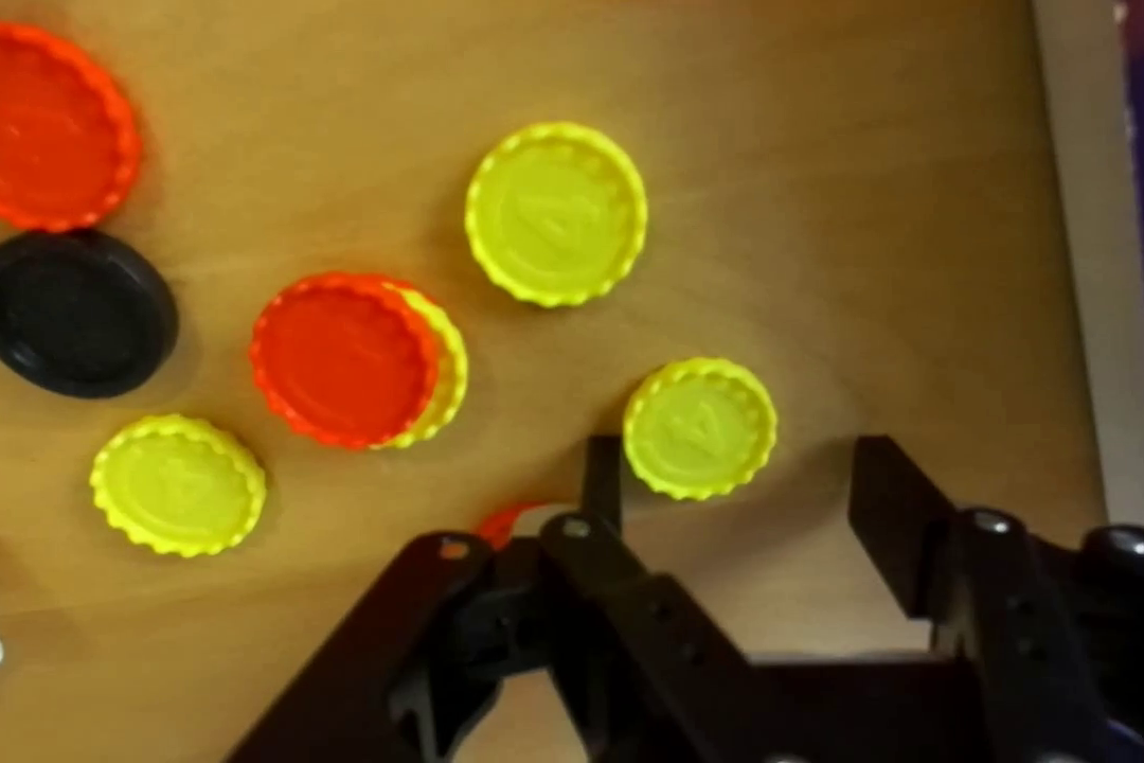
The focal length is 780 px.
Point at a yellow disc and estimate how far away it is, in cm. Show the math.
Location: (700, 429)
Opposite edges: (621, 429), (776, 429)
Span in the image = 776 - 621 = 155 px
True span ≈ 3.2 cm
Distance from the camera = focal length · true span / span in the image = 780 · 3.2 / 155 = 16.1 cm
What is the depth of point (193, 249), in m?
0.139
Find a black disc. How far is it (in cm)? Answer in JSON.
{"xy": [75, 312], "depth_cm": 13.7}
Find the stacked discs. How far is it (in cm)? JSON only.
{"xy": [345, 361], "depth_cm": 13.7}
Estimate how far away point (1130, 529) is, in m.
0.120
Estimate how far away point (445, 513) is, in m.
0.171
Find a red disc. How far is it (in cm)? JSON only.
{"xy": [29, 126], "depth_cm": 12.3}
